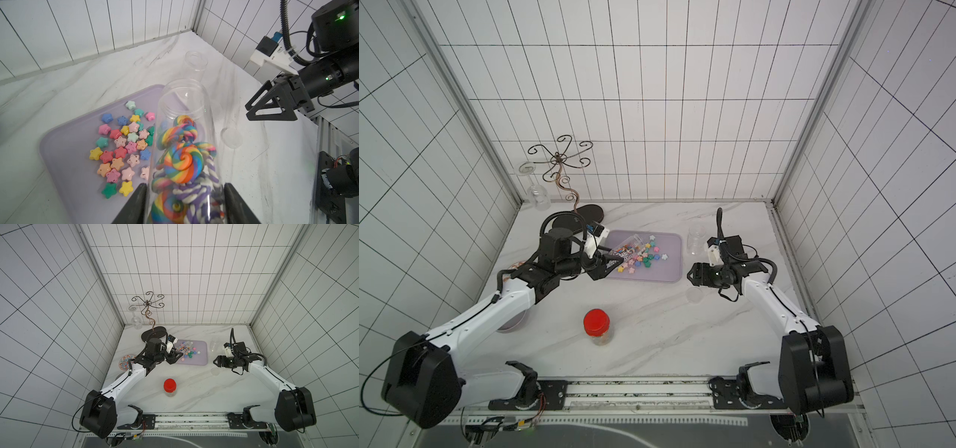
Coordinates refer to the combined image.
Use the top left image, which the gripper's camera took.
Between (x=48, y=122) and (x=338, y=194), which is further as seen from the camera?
(x=338, y=194)

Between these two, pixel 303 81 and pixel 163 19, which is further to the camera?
pixel 163 19

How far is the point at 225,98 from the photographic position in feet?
1.538

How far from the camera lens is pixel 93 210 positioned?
21.9cm

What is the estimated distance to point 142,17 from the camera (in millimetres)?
495

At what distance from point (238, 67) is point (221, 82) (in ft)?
0.524

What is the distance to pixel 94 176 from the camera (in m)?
0.244

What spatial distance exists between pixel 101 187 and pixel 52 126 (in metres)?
0.159

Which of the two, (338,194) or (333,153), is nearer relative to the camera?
(338,194)

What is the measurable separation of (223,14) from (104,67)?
1.900 ft

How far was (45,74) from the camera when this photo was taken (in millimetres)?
343

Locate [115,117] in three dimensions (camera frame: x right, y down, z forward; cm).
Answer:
(-14.8, 1.3, 31.7)

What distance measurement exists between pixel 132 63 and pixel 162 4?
262 mm

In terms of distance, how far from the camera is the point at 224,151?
13.70 inches

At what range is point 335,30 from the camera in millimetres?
185

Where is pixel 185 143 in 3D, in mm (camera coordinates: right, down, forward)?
(4, 19, 84)

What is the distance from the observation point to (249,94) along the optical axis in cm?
51.6
